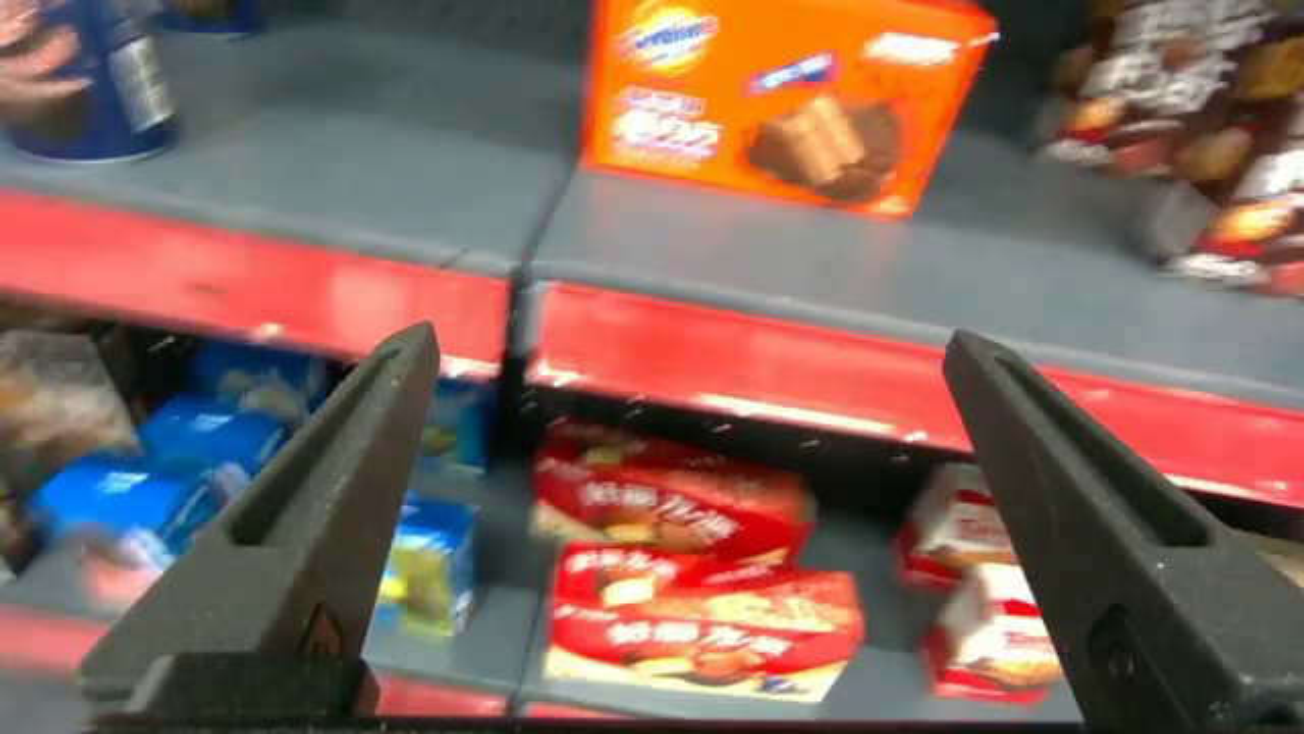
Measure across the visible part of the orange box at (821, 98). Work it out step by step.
Actual size ≈ 18.2 cm
Edge pixels: (591, 73), (957, 113)
Size in the image = √((957 - 591)² + (113 - 73)²) = 368 px
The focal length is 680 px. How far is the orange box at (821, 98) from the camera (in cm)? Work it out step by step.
Depth = focal length × actual size / size in the image = 680 × 18.2 / 368 = 33.6 cm
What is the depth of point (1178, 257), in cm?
35.7
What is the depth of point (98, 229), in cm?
27.5
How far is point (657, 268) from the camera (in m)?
0.293
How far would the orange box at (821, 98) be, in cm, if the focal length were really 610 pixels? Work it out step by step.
Depth = focal length × actual size / size in the image = 610 × 18.2 / 368 = 30.2 cm
